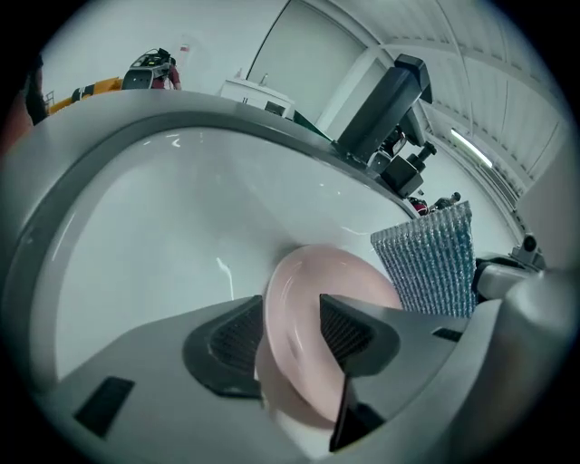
The spot at <265, 114>: more than 20 centimeters from the lens or not?
Answer: No.
Looking at this photo, would you say the spot at <320, 117> is nearer to the camera than the spot at <364, 183>?
Answer: No.
For this image, is the spot at <255, 138> less than 20 centimeters away from the camera?
Answer: Yes.
camera distance: the spot at <395, 177> less than the spot at <341, 157>?
Answer: No.
